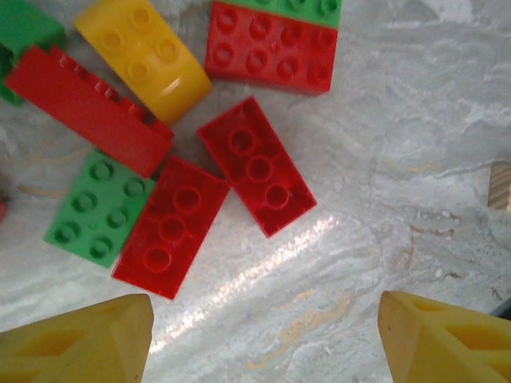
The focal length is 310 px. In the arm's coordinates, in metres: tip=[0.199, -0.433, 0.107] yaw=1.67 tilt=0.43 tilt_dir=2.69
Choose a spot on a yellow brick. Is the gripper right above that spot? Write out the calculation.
Yellow brick: at (126, 31)
Where the gripper would land: (228, 240)
Error right in the image ≈ -0.046 m
Error up in the image ≈ 0.101 m
Image right, in the arm's axes = (cos(yaw), sin(yaw)) = (cos(1.67), sin(1.67)) = (-0.099, 0.995)
Image up, in the arm's axes = (-sin(yaw), cos(yaw)) = (-0.995, -0.099)
Move = error right × image right + error up × image up = -0.046 × (-0.099, 0.995) + 0.101 × (-0.995, -0.099) = (-0.096, -0.056) m
New position = tip + move = (0.199, -0.433) + (-0.096, -0.056) = (0.103, -0.489) m
Length of the move = √((-0.096)² + (-0.056)²) = 0.111 m
Lined up (within 0.02 m)? 0.111 ≥ 0.02, so no
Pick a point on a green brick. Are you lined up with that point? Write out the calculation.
Green brick: at (105, 201)
Where the gripper would land: (228, 240)
Error right in the image ≈ -0.059 m
Error up in the image ≈ 0.026 m
Image right, in the arm's axes = (cos(yaw), sin(yaw)) = (cos(1.67), sin(1.67)) = (-0.099, 0.995)
Image up, in the arm's axes = (-sin(yaw), cos(yaw)) = (-0.995, -0.099)
Move = error right × image right + error up × image up = -0.059 × (-0.099, 0.995) + 0.026 × (-0.995, -0.099) = (-0.020, -0.061) m
New position = tip + move = (0.199, -0.433) + (-0.020, -0.061) = (0.179, -0.494) m
Length of the move = √((-0.020)² + (-0.061)²) = 0.064 m
Lined up (within 0.02 m)? 0.064 ≥ 0.02, so no
